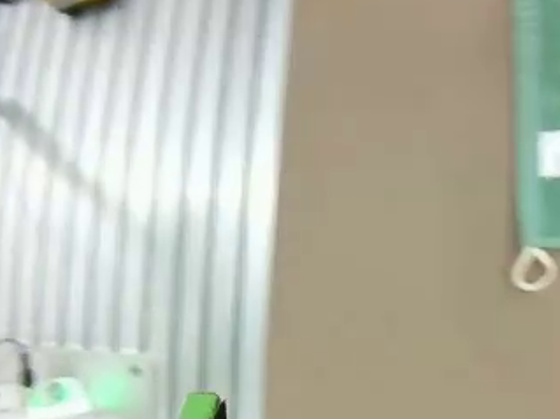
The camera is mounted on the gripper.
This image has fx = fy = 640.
How far off is the surface at (27, 169) from whoever took this picture? Reply in plain English.
Answer: Looking through the camera, the surface at (27, 169) is about 63.7 cm away.
Depth estimate for the surface at (318, 23), please. Reply in plain English.
Answer: From the look of it, the surface at (318, 23) is 45.8 cm from the camera.
Is the surface at (267, 88) further away from the camera than the surface at (509, 169)? (Y/N)
Answer: Y
What's the range from the camera to the surface at (350, 325)? Reply in plain English.
Answer: The camera depth at the surface at (350, 325) is 42.1 cm.
Where along the depth axis is the surface at (294, 388), counting from the camera? Reply in plain English.
Answer: In this image, the depth of the surface at (294, 388) is roughly 42.1 cm.
